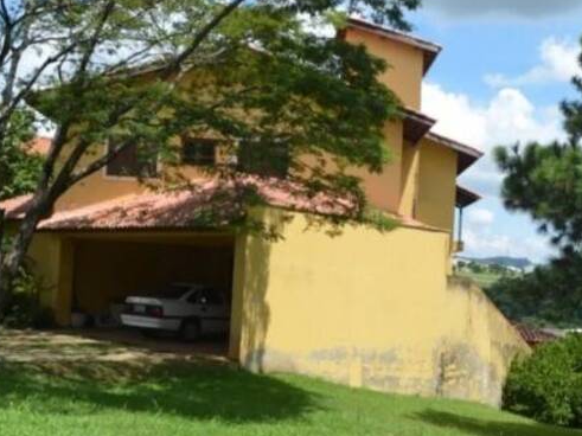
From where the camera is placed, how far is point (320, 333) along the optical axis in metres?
18.6

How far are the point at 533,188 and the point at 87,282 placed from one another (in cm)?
1422

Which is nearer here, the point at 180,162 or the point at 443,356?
the point at 180,162

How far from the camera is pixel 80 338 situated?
20433 mm

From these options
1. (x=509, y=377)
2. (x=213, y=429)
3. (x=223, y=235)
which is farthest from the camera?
(x=509, y=377)

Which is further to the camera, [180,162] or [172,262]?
[172,262]

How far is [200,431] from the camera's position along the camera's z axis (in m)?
10.7

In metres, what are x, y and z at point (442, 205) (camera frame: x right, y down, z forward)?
(4.66, -0.38, 29.08)

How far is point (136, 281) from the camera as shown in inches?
1021

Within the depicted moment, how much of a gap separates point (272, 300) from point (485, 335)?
23.1 ft

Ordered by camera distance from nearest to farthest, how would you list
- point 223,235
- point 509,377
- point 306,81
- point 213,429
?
point 213,429
point 306,81
point 223,235
point 509,377

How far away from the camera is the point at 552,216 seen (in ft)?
45.2

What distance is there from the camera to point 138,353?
18.1 metres

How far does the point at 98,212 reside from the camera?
21.9 meters

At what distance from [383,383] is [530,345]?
7846 mm

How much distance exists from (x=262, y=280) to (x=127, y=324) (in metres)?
5.23

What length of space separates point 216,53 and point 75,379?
5.44 metres

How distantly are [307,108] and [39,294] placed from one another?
40.8 feet

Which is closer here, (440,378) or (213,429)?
(213,429)

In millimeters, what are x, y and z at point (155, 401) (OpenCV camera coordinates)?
(-1827, 2477, 12949)

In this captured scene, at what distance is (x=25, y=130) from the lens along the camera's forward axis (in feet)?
75.5

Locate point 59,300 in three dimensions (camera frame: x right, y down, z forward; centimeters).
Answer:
(-565, 201, 2339)

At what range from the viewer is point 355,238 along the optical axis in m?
19.2
